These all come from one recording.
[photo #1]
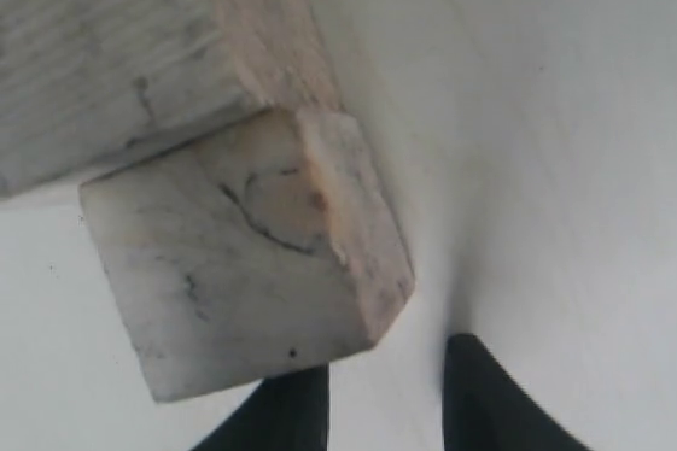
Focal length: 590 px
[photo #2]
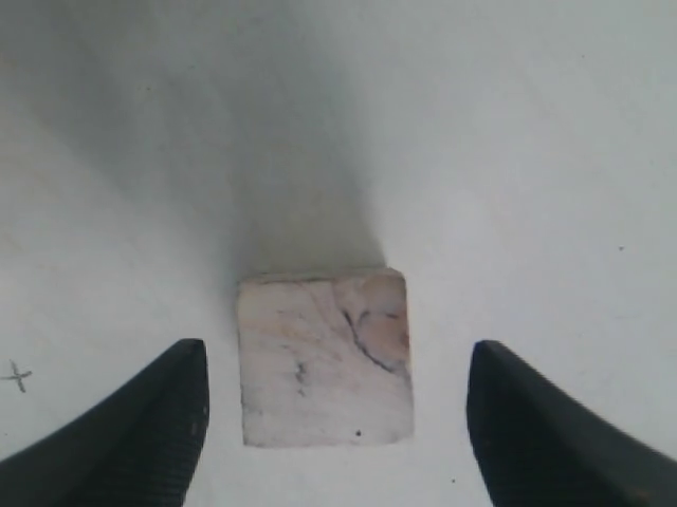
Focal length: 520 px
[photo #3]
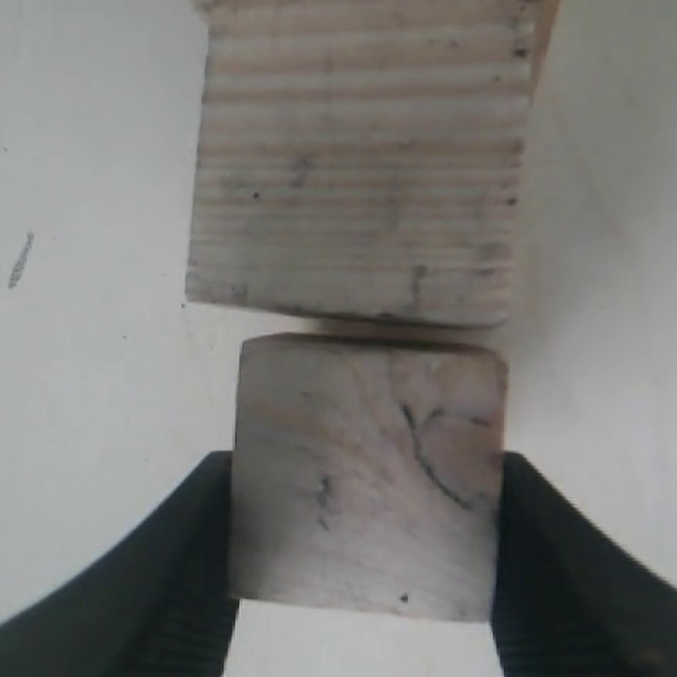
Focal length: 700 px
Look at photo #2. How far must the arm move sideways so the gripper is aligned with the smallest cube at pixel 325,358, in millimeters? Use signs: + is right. -2
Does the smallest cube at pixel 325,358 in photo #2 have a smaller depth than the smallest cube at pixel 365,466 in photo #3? No.
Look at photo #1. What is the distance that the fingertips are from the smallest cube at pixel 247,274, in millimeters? 45
